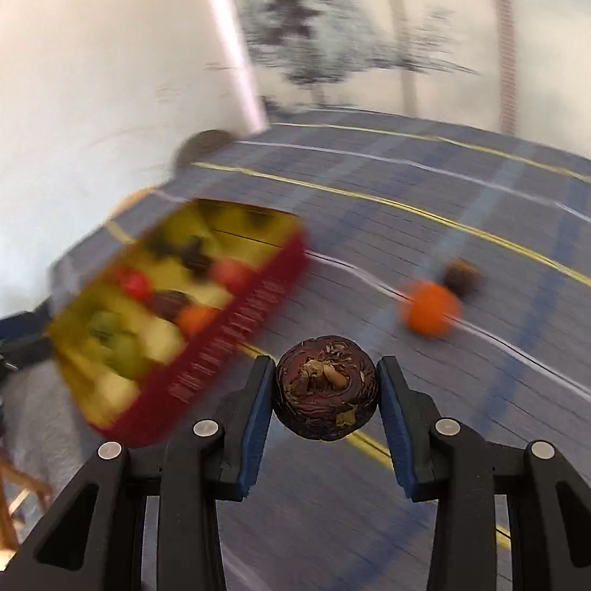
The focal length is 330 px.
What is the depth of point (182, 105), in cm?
147.3
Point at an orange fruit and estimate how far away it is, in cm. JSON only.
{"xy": [429, 307], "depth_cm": 21.1}
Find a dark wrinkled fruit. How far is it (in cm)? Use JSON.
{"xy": [325, 386], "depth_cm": 10.4}
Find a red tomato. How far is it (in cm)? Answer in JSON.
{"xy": [132, 281], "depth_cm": 30.1}
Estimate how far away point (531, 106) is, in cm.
62.4
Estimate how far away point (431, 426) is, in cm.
7.5
